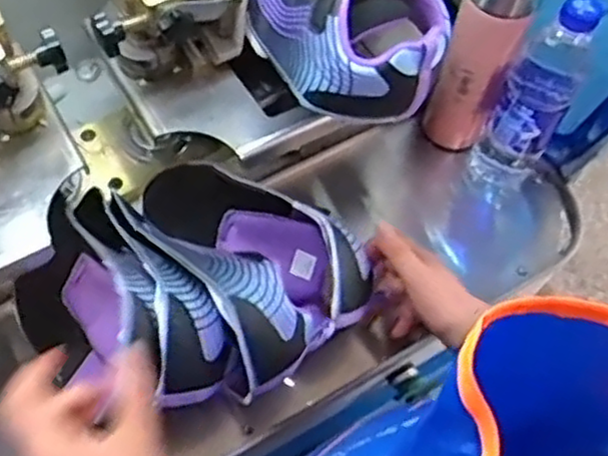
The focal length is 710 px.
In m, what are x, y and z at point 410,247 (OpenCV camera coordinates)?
(0.091, 0.016, 0.635)

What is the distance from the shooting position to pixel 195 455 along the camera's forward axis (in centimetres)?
65.4

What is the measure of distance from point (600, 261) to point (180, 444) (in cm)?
133.3

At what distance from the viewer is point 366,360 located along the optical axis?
74.5 centimetres

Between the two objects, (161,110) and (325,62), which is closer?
(325,62)

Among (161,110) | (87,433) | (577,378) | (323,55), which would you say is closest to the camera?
(577,378)

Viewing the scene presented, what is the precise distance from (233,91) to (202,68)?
0.039 m

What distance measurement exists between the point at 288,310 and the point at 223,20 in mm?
260

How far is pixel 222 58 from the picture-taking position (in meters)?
0.646

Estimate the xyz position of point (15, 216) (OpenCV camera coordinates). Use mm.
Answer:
(-230, -8, 550)

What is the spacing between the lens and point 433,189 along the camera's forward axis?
890 millimetres

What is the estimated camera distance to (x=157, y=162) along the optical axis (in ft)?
2.446

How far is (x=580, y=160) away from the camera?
738mm

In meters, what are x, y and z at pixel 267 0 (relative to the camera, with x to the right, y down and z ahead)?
(-0.030, -0.187, 0.576)

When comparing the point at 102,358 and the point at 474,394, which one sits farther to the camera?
the point at 102,358

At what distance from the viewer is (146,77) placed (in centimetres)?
63.1

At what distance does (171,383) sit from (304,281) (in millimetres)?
173

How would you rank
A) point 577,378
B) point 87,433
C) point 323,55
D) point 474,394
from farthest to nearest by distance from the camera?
point 323,55 > point 87,433 > point 577,378 > point 474,394

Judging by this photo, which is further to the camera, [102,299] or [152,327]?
[102,299]

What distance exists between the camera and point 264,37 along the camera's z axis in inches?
23.01

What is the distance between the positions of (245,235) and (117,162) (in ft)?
0.585

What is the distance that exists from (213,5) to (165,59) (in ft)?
0.242

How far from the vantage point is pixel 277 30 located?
567 millimetres
